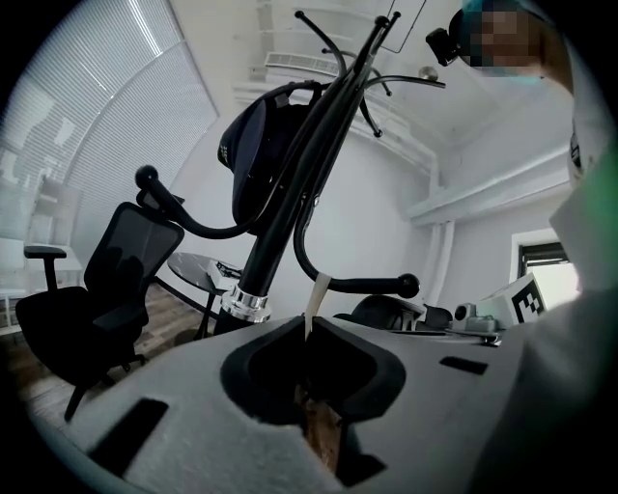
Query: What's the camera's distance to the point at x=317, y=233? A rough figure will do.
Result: 5 feet
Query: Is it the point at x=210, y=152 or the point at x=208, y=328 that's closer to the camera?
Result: the point at x=208, y=328
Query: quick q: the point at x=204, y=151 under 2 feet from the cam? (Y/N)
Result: N
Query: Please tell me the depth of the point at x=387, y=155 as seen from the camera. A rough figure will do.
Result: 6 feet
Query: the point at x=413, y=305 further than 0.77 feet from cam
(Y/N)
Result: Y
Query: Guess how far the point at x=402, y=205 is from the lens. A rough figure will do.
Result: 5 feet
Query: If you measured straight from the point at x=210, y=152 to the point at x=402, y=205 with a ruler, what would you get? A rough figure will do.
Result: 8 feet
